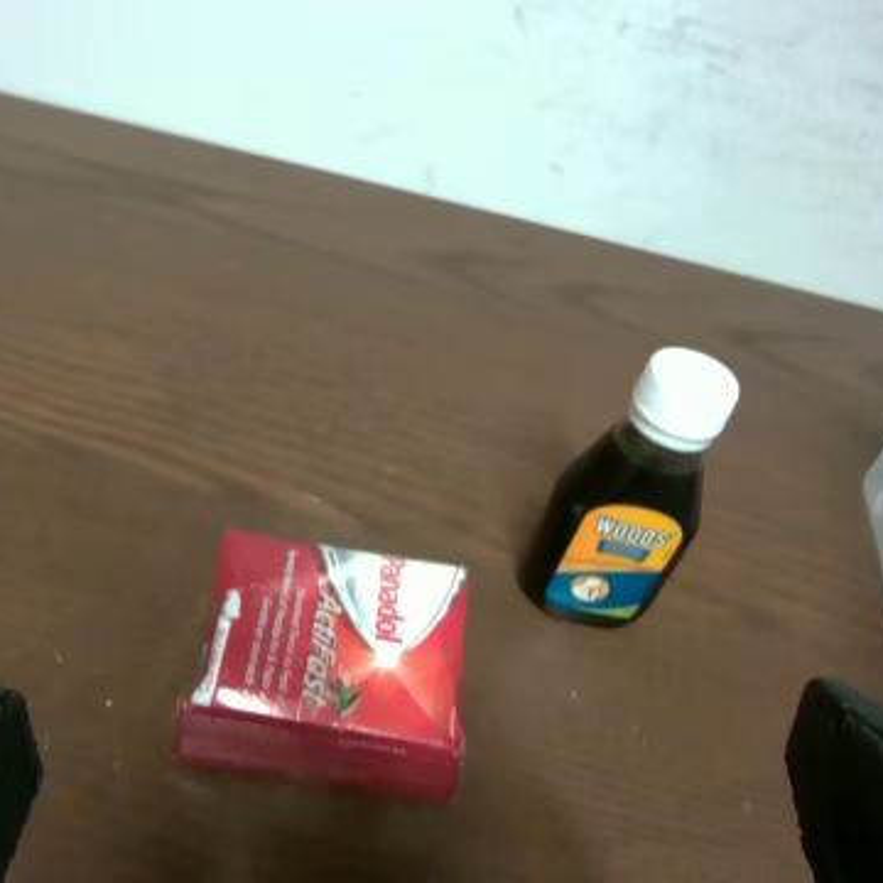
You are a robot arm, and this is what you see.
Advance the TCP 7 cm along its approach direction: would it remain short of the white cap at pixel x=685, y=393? yep
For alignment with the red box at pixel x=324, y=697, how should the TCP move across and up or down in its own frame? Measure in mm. left by 20 mm, then down by 96 mm
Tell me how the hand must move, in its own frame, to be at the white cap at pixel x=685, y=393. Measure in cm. right by 9.2 cm, then down by 2.4 cm, then forward by 16.1 cm
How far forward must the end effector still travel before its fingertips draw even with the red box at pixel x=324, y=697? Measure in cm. approx. 10.5 cm
